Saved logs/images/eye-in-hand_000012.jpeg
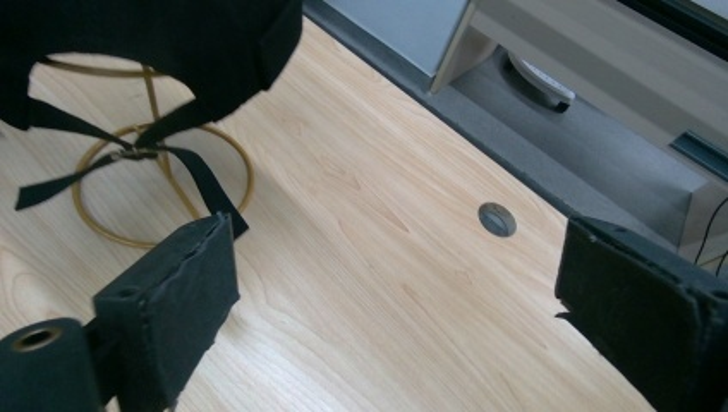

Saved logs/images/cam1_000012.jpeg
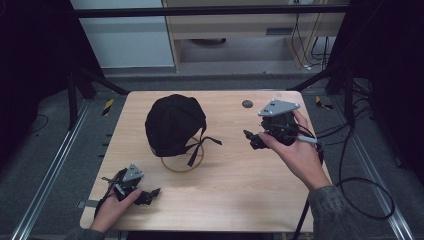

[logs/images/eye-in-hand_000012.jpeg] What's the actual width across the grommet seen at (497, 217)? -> 5.0 centimetres
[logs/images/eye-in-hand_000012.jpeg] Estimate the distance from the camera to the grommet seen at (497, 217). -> 44.9 centimetres
